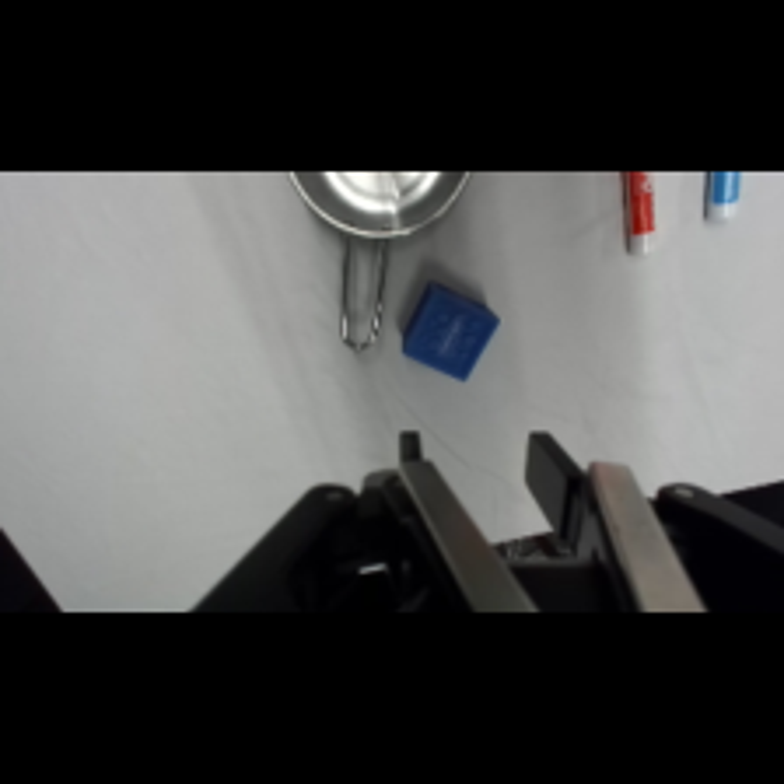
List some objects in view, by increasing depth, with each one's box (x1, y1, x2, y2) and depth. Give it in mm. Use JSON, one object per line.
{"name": "red marker", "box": [623, 172, 654, 256], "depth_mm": 319}
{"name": "blue box", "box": [402, 284, 500, 382], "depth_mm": 325}
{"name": "metal pan", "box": [290, 172, 469, 354], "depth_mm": 335}

